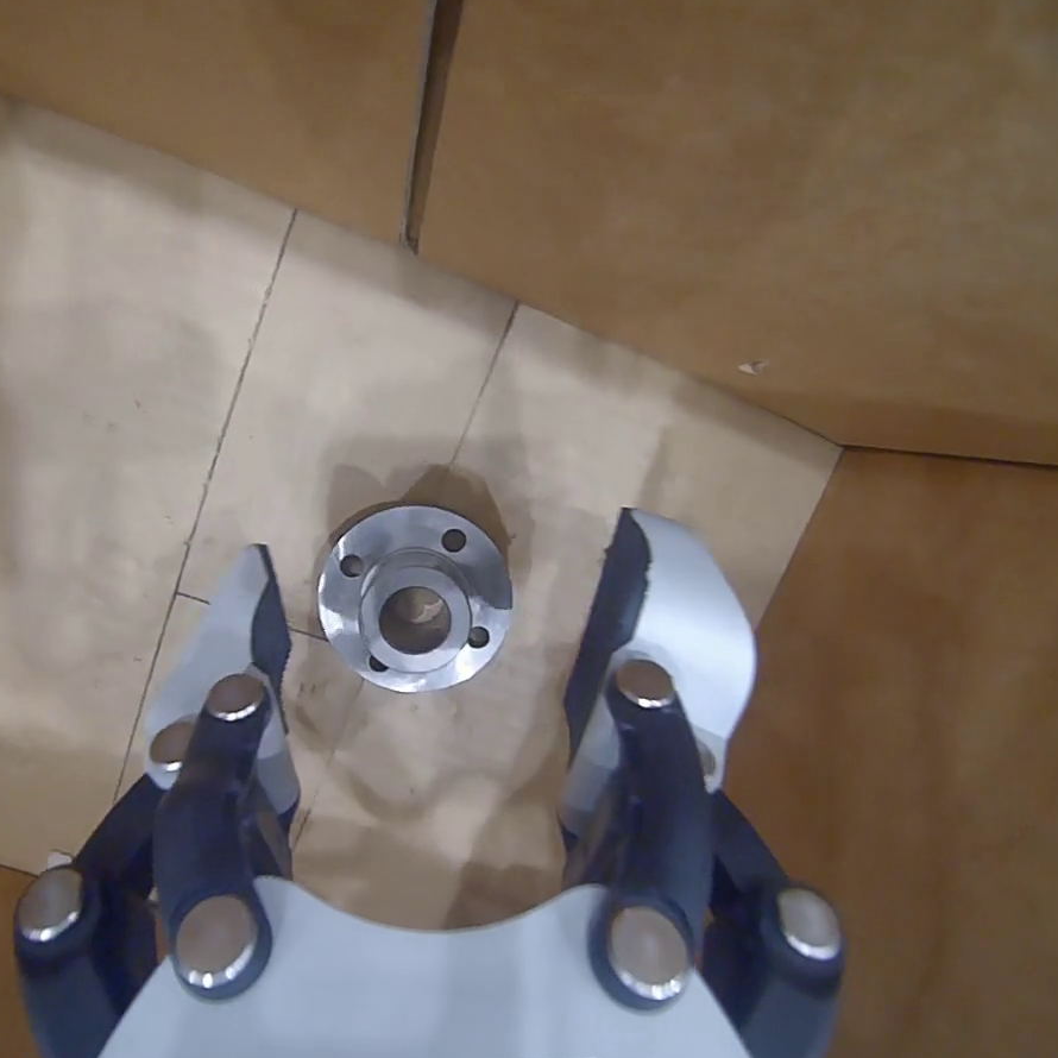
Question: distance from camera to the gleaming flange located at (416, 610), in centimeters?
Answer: I'd estimate 17cm.

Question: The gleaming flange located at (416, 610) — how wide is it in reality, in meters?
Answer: Somewhere near 0.05m.

